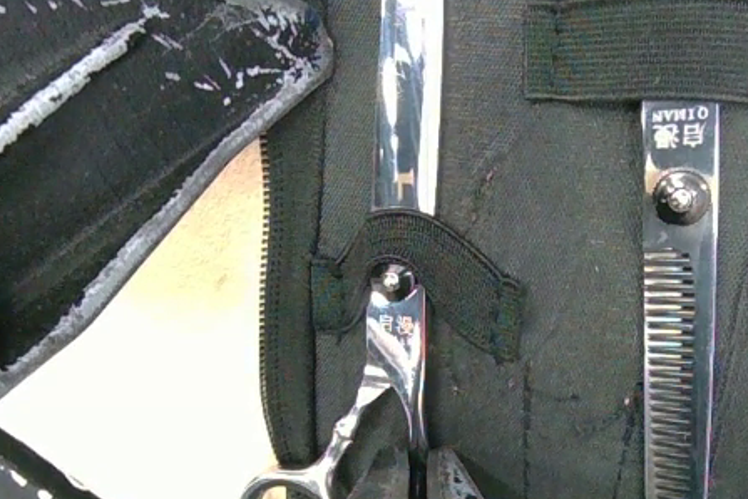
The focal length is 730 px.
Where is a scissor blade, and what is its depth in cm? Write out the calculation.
Pixel: (410, 24)
Edge pixels: (378, 70), (440, 73)
Span in pixels = sqrt((440 - 378)**2 + (73 - 70)**2) = 62 px
Actual span ~ 1.1 cm
Depth = focal length * actual span / span in pixels = 730 * 1.1 / 62 = 13.0 cm
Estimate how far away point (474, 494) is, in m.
0.113
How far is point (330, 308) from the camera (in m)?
0.144
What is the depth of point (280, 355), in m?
0.151
